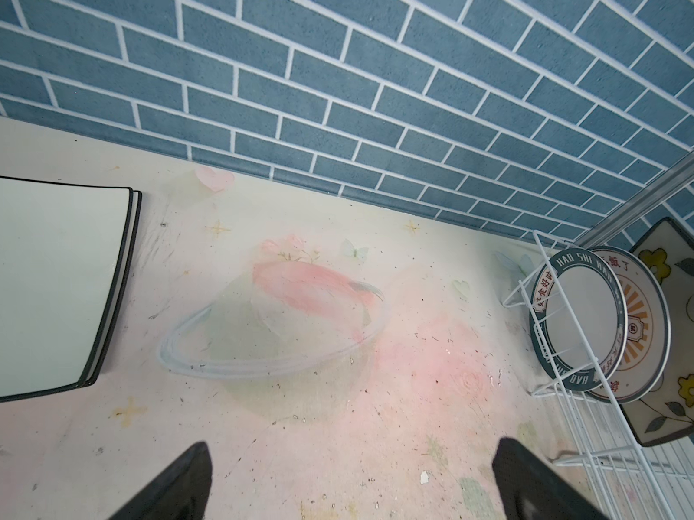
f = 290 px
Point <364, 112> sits 45 cm from the camera.
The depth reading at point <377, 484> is 27 cm.
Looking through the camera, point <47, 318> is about 26 cm away.
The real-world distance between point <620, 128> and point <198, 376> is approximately 73 cm.
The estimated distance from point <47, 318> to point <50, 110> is 29 cm.
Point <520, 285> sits 46 cm from the camera.
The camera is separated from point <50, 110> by 40 cm.
